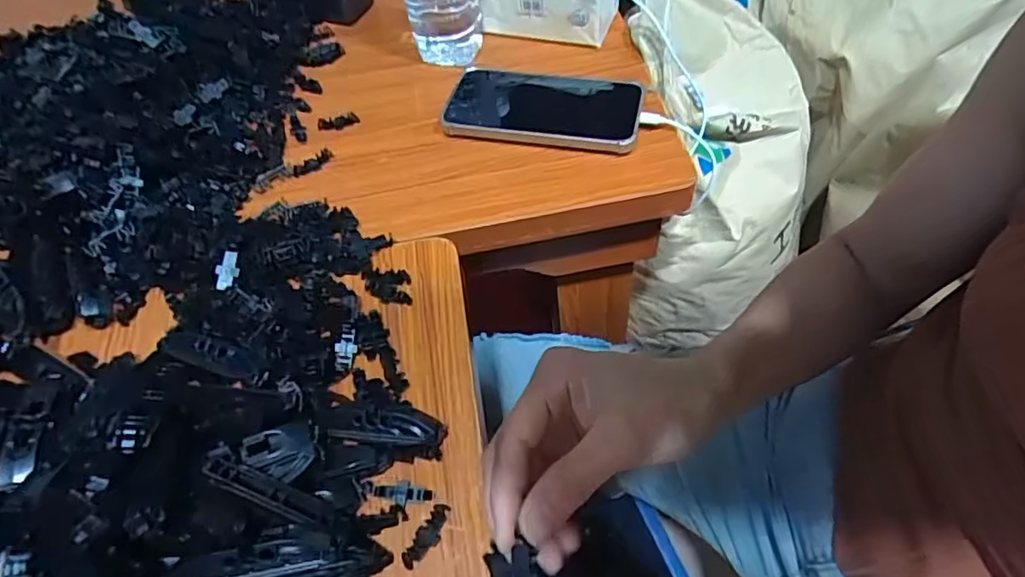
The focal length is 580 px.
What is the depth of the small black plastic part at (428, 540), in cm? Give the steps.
Opposite edges: (448, 505), (406, 568)
Real span ≈ 4.2 cm
Apparent span = sqrt((448 - 406)^2 + (568 - 505)^2) = 76 px
Distance from the camera = focal length * real span / apparent span = 580 * 4.2 / 76 = 32.1 cm
